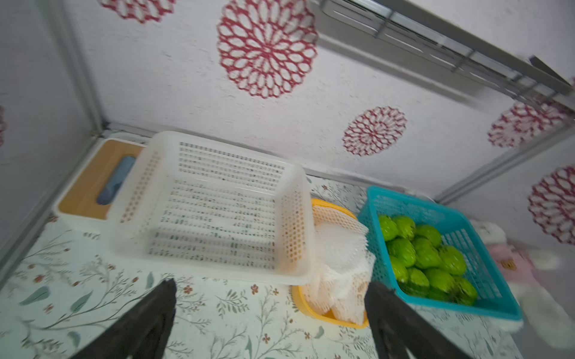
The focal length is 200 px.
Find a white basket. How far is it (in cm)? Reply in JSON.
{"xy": [210, 212], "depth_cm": 46.5}
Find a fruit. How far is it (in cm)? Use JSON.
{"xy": [426, 231], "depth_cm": 58.9}
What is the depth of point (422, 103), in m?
0.507
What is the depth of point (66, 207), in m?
0.334
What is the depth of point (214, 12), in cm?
37.5
